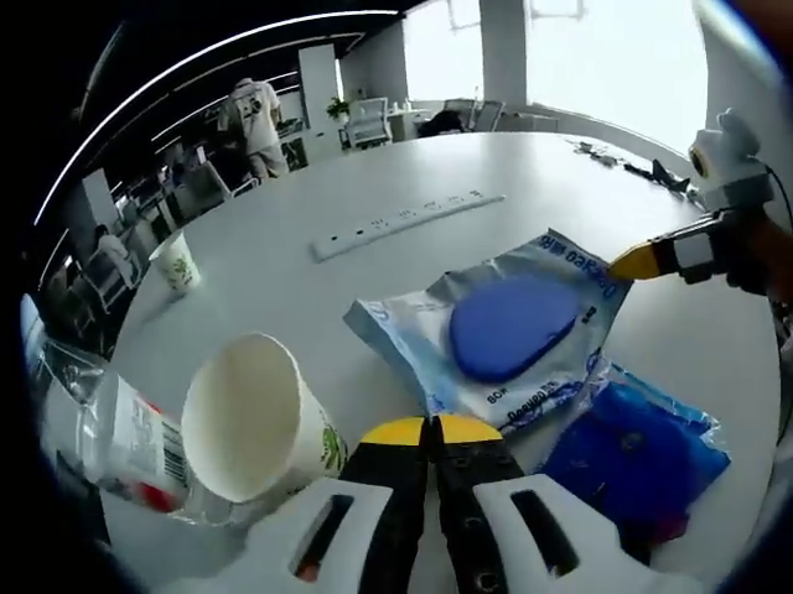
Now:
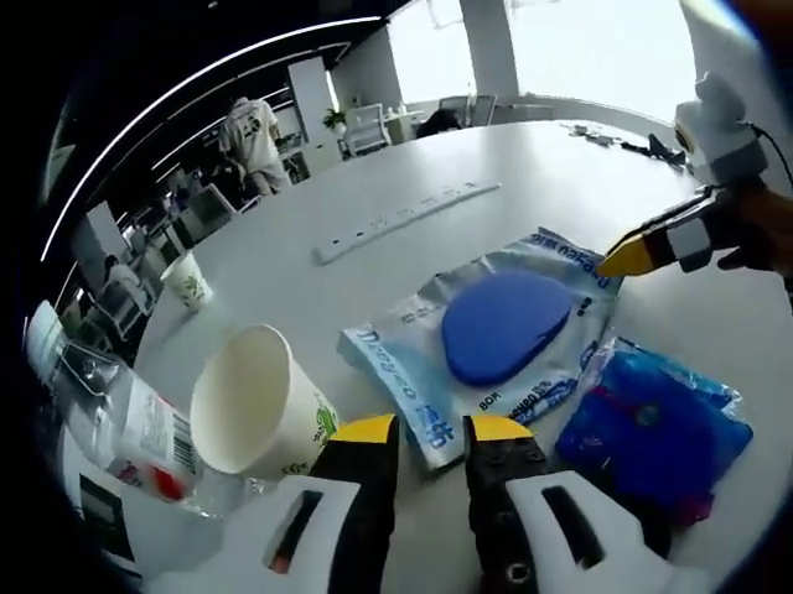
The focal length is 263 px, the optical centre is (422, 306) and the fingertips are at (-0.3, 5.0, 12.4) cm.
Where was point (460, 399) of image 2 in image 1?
[467, 391]
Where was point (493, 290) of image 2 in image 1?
[502, 292]
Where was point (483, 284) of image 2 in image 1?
[492, 286]
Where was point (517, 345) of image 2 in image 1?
[527, 344]
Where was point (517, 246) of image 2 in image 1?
[526, 249]
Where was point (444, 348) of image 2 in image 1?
[451, 344]
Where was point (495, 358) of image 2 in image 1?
[503, 355]
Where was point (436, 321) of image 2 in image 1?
[445, 318]
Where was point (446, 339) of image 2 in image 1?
[454, 336]
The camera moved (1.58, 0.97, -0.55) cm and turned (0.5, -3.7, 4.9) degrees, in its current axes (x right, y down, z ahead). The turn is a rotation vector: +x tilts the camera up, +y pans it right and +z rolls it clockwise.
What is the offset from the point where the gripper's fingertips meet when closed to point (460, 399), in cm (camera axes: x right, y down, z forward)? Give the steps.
In image 1: (467, 391)
Lens distortion: small
With the camera's turn undone = (467, 391) rotated by (-0.5, 3.7, -4.9) degrees = (492, 390)
Parallax in x = 492 - 460 = 32 px
Pixels from centre = 492 - 422 = 70 px
Depth = (focal length * move right - pixels from centre * move ahead) / parallax = (263 * 1.58 - 70 * (-0.55)) / 32 = (415.54 - (-38.5)) / 32 = 454.04 / 32 = 14.2 cm
Right of the camera ~ 2.2 cm
Down from the camera ~ 5.3 cm
Offset = (right, down, depth) - fingertips = (2.2, 5.3, 14.2) - (-0.3, 5.0, 12.4) = (2.5, 0.3, 1.8) cm
Between the fingers? no
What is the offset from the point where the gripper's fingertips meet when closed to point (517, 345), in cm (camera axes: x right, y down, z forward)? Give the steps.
In image 1: (527, 344)
Lens distortion: too large to triangulate
Depth by eye ~ 16.0 cm
Right of the camera ~ 6.1 cm
Down from the camera ~ 2.6 cm
Offset = (right, down, depth) - fingertips = (6.1, 2.6, 16.0) - (-0.3, 5.0, 12.4) = (6.4, -2.4, 3.6) cm
Between the fingers? no
